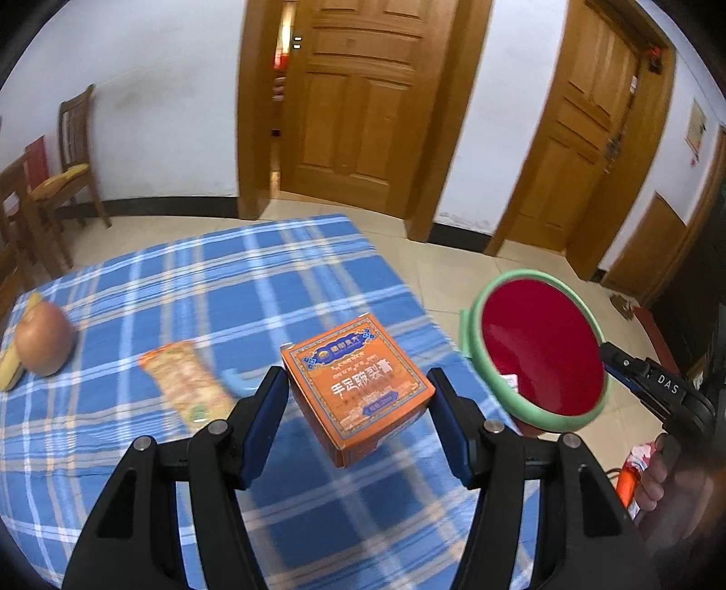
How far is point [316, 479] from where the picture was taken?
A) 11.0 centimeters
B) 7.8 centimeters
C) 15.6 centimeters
C
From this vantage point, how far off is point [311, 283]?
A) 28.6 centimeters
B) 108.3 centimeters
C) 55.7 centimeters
A
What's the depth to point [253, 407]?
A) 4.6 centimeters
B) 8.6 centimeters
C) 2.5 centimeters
B
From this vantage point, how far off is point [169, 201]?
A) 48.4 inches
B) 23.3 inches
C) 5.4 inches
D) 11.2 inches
A
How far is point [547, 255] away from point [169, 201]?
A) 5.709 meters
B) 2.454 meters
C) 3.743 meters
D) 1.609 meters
B
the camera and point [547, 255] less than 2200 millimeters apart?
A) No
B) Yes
B
